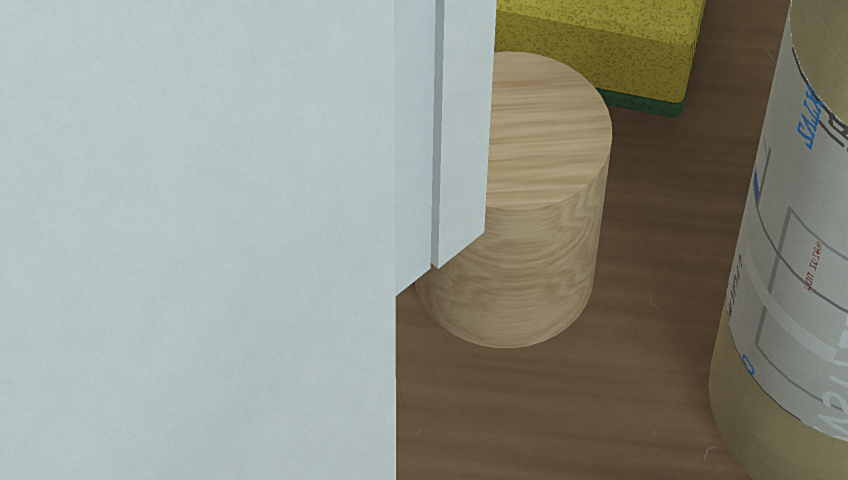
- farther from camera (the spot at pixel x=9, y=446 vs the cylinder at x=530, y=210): The cylinder at x=530, y=210
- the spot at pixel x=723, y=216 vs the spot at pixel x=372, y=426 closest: The spot at pixel x=372, y=426
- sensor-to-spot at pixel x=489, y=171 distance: 551 millimetres
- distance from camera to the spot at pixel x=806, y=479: 559 millimetres
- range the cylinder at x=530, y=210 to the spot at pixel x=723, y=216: 96 millimetres
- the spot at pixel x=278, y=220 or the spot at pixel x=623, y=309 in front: The spot at pixel x=278, y=220
